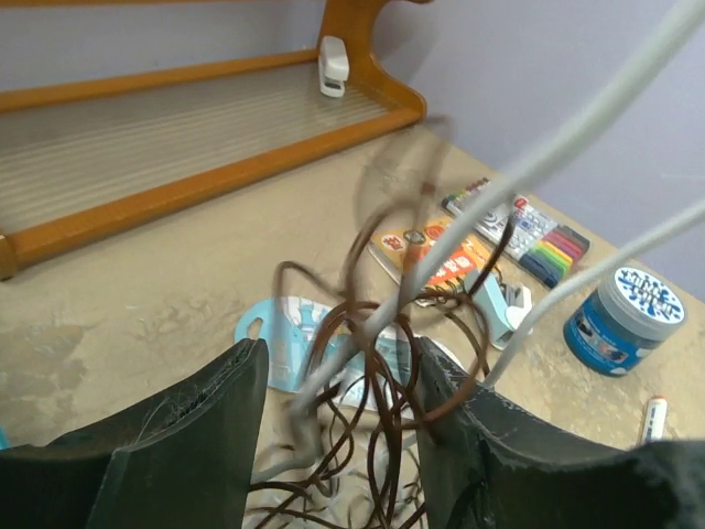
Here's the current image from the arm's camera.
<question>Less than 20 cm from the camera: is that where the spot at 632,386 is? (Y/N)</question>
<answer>N</answer>
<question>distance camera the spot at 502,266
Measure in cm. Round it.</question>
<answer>~46 cm</answer>
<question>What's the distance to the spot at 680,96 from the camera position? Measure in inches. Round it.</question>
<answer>~19 in</answer>
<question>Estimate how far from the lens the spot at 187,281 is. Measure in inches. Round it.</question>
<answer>~13 in</answer>
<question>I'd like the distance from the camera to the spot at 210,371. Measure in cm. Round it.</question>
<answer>~11 cm</answer>
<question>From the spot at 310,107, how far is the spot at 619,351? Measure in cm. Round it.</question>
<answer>~42 cm</answer>
